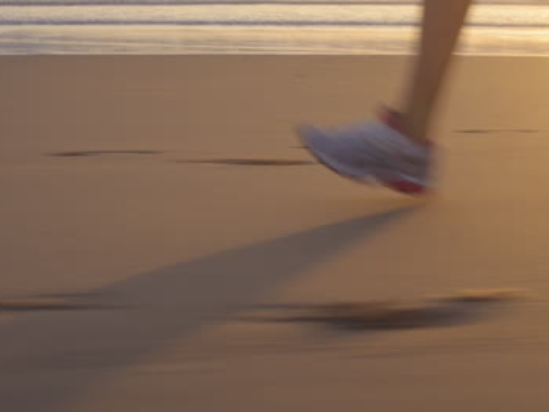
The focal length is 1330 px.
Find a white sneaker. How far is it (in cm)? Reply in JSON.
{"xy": [371, 155], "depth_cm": 261.3}
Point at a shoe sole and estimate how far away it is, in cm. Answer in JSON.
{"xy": [357, 175], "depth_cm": 262.4}
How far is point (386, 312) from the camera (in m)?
2.284
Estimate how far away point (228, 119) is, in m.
3.125
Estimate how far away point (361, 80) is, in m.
3.440
